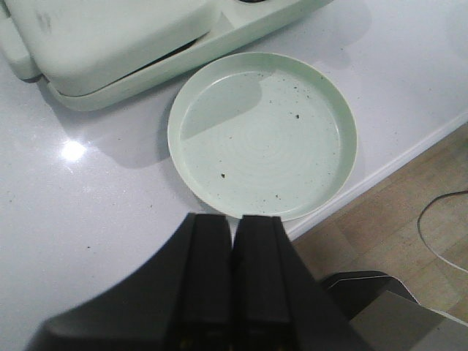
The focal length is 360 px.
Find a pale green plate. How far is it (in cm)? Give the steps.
Pixel: (262, 138)
Edges: (168, 131), (356, 140)
Size in the image = √((356 − 168)² + (140 − 131)²) = 188 px
Real size ≈ 18.7 cm
Distance from the camera = focal length × real size / size in the image = 360 × 18.7 / 188 = 35.8 cm
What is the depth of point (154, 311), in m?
0.068
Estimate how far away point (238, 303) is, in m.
0.080
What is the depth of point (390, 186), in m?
1.159
